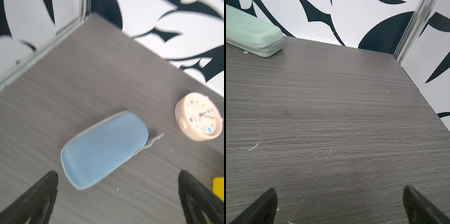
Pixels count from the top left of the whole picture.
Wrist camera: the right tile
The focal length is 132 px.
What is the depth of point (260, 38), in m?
0.244
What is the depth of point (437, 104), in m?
0.348
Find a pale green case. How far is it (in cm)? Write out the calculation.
Location: (239, 28)
Edges: (232, 45), (246, 12)
Apparent span = sqrt((246 - 232)**2 + (45 - 12)**2) = 36 px
Actual span ~ 7.0 cm
Distance from the camera = focal length * actual span / apparent span = 132 * 7.0 / 36 = 25.7 cm
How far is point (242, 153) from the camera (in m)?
0.147
